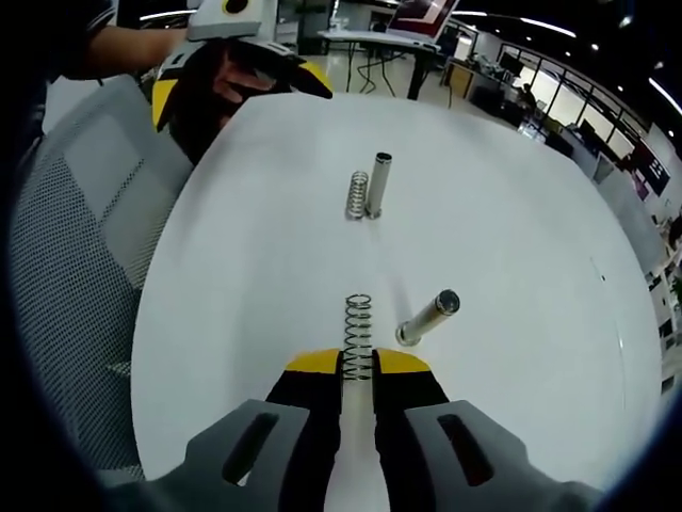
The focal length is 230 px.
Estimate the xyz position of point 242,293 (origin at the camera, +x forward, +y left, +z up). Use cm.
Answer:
(14.1, 7.4, -2.8)

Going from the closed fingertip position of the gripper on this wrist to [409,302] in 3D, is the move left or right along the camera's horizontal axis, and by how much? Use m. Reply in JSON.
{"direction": "right", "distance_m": 0.037}

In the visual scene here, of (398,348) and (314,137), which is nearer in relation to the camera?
(398,348)

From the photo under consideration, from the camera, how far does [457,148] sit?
30.4 centimetres

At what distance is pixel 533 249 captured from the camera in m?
0.197

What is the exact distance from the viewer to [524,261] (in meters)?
0.184

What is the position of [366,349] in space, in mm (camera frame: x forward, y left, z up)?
(129, -9, -59)

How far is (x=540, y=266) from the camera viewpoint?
7.24 inches

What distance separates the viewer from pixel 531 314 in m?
0.150

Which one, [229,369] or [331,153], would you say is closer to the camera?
[229,369]

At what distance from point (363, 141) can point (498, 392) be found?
1.008ft

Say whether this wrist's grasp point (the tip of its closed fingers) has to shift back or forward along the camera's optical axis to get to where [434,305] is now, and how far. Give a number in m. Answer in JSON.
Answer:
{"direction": "back", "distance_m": 0.033}

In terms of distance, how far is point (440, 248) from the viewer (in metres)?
0.181

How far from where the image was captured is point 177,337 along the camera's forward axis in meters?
0.114

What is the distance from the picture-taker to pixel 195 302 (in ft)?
0.432

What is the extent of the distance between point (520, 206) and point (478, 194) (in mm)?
77

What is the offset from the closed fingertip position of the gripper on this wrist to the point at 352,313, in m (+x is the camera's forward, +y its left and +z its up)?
(0.017, 0.003, 0.023)

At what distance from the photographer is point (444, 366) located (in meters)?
0.125

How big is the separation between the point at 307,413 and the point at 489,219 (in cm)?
24.4

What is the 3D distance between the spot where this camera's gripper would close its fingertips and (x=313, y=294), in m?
0.049

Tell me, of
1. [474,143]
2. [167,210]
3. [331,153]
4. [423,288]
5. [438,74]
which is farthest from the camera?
[438,74]

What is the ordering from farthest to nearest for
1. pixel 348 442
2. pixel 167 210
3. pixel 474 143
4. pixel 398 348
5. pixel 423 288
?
pixel 474 143, pixel 167 210, pixel 423 288, pixel 398 348, pixel 348 442

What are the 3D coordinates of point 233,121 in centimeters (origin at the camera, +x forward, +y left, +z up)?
(30.1, 20.0, 22.6)

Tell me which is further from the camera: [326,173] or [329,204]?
[326,173]

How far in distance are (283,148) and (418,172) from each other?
0.164 meters

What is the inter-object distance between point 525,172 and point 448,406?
449mm

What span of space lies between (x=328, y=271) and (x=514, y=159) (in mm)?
436
